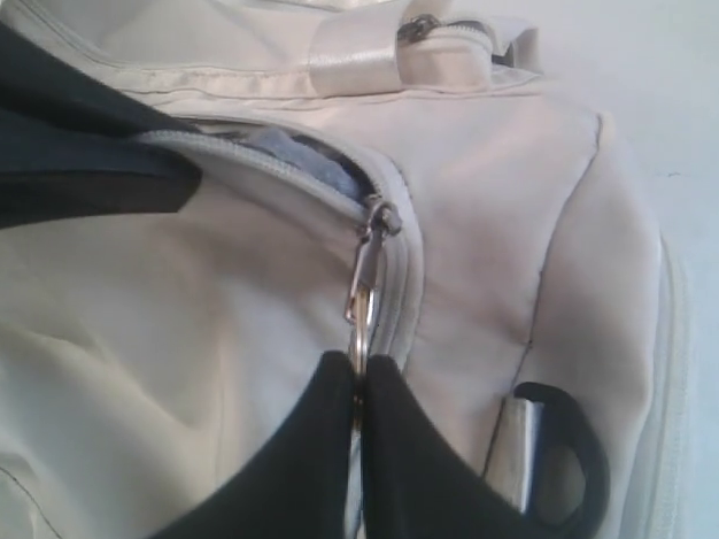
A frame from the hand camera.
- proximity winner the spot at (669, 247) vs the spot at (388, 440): the spot at (388, 440)
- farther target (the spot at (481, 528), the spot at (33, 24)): the spot at (33, 24)
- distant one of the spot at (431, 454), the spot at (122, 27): the spot at (122, 27)
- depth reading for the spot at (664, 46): 33.5 cm
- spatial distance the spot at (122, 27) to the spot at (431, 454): 34.4 cm
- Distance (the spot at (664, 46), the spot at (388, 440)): 34.5 cm
